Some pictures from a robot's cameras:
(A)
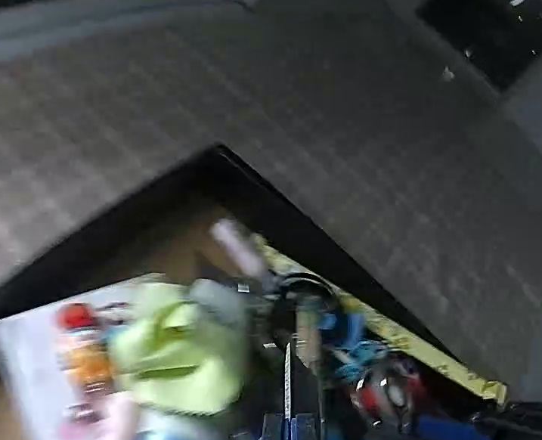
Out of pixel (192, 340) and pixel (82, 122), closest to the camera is pixel (192, 340).
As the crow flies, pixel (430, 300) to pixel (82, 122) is 394 millimeters.
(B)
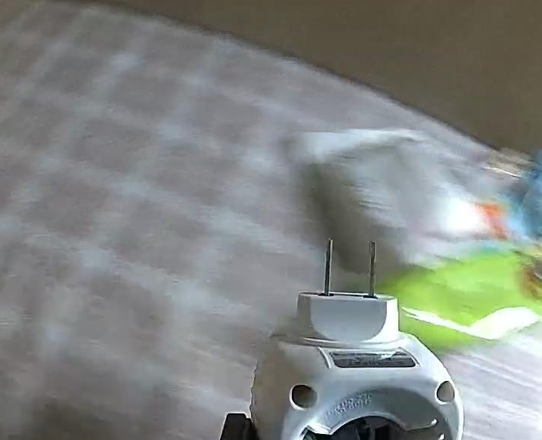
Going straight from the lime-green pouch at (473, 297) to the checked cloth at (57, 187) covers 190 millimeters.
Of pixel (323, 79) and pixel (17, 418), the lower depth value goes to pixel (17, 418).
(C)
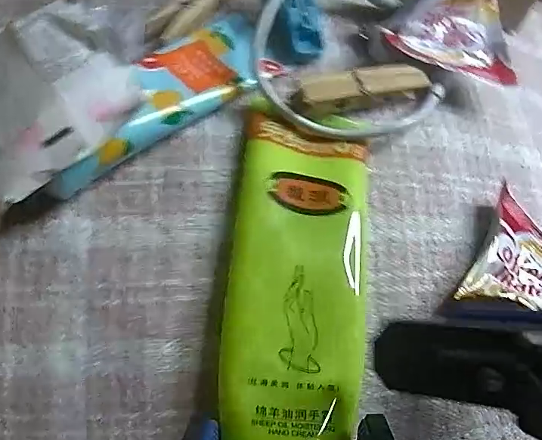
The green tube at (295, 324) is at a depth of 114 millimeters.
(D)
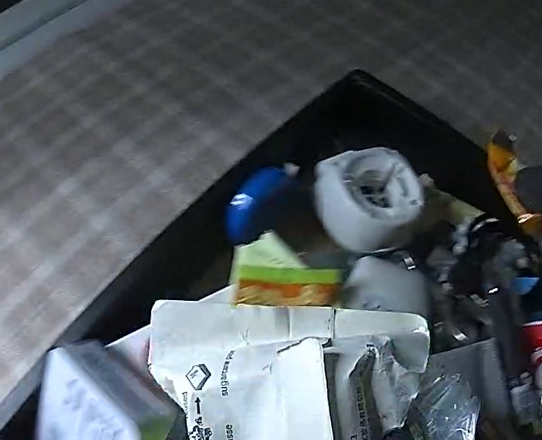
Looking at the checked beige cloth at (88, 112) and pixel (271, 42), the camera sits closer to the checked beige cloth at (88, 112).
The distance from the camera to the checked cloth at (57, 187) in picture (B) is 194 millimeters.
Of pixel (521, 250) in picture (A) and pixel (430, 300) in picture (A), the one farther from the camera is pixel (521, 250) in picture (A).
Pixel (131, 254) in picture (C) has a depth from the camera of 125 millimeters.
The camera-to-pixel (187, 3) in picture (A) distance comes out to 642 millimeters.
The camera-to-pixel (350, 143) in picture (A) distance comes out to 589 millimeters.
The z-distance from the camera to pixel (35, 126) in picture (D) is 297 millimeters.
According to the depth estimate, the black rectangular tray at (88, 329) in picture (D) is 194 millimeters from the camera.
